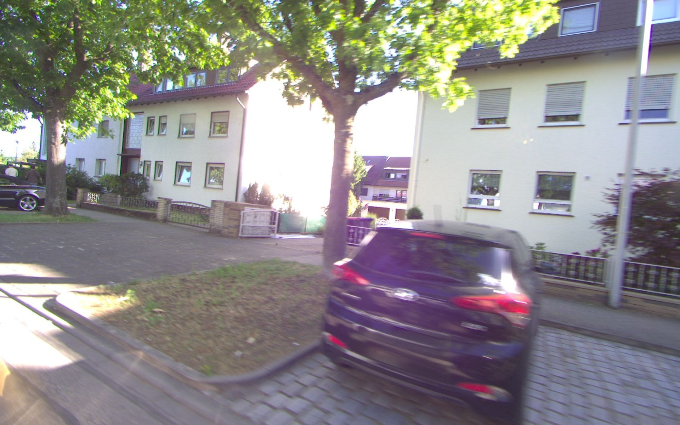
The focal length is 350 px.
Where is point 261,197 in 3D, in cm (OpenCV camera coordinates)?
(-420, -123, 1836)

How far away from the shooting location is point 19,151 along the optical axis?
41274 mm

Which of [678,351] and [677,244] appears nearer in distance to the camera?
[678,351]

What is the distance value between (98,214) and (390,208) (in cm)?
2365

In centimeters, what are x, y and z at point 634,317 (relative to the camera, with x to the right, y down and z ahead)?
(498, 156, 593)

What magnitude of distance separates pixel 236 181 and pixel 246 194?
939 millimetres

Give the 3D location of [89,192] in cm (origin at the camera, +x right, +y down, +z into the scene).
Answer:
(-1376, -153, 1904)

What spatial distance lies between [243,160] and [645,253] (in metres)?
16.7

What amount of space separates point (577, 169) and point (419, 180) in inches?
203

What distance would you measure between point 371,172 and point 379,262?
5957 cm

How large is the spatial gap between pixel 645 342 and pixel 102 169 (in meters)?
31.2

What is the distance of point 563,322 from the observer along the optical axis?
5251mm

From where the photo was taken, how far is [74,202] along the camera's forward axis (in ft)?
67.3

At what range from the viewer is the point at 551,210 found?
11384 millimetres

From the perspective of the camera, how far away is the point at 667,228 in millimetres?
6980

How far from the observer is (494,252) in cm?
272

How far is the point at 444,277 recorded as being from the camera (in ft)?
8.52

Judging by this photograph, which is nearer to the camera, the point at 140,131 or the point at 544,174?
the point at 544,174

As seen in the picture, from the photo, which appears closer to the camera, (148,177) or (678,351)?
(678,351)

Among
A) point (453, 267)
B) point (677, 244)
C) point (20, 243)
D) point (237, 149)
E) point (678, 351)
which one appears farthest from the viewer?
point (237, 149)

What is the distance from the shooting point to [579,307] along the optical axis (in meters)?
6.27

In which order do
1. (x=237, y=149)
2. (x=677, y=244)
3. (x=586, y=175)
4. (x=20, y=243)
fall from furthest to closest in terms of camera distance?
(x=237, y=149) → (x=586, y=175) → (x=20, y=243) → (x=677, y=244)

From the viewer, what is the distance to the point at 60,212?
11.7 metres
